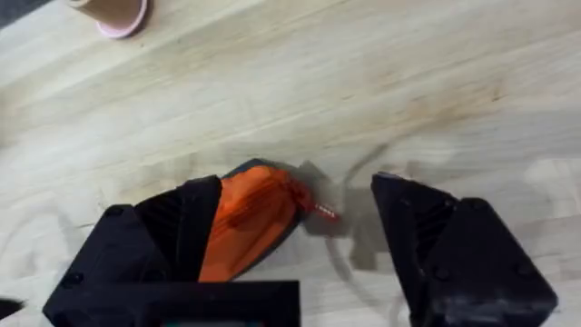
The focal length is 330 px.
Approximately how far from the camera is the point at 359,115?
309 millimetres

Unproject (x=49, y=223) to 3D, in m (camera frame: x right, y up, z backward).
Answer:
(-0.314, -0.083, -0.424)

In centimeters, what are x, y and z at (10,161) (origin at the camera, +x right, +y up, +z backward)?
(-39.2, -0.3, -45.7)

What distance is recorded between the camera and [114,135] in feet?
1.316

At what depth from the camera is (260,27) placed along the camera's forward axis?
350 millimetres

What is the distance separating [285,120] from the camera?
0.332m

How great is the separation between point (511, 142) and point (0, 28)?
676mm

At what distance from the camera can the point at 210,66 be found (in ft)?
1.201

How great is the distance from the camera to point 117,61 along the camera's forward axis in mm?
410

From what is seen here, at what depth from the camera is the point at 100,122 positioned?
41.1cm

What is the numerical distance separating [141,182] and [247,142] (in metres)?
0.141

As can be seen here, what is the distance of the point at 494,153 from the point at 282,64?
20.8 cm

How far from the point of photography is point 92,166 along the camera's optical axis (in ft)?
1.339

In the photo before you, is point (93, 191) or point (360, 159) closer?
point (360, 159)

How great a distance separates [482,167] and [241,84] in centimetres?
24.0

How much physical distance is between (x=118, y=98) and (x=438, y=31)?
1.187ft

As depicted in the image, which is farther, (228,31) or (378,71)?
(228,31)

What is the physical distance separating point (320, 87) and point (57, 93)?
358 millimetres

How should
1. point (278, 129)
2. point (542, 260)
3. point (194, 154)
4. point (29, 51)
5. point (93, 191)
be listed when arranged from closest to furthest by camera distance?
point (542, 260)
point (278, 129)
point (194, 154)
point (93, 191)
point (29, 51)

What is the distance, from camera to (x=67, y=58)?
0.439 meters

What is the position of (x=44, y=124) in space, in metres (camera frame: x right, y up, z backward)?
(-0.334, 0.045, -0.442)

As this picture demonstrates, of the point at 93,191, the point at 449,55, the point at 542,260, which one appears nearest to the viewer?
the point at 542,260

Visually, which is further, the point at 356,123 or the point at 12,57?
the point at 12,57
